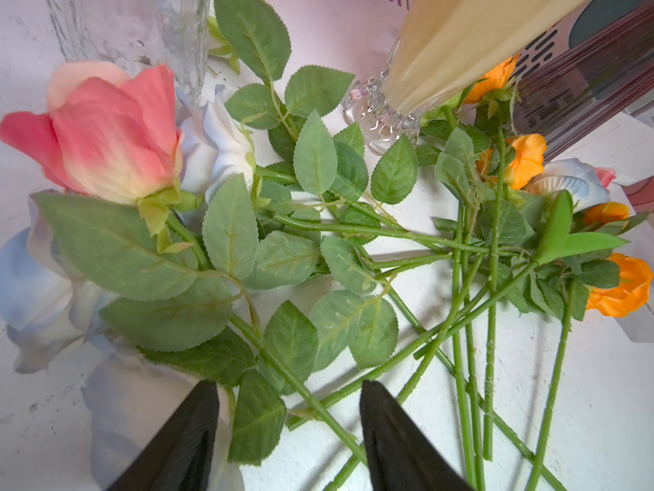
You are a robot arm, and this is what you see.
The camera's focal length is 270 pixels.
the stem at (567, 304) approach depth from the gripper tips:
15.8 cm
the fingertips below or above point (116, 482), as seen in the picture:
above
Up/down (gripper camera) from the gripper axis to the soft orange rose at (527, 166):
up
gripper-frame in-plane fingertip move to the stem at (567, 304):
28.5 cm to the right and 9.0 cm down
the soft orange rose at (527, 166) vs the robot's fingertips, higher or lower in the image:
higher
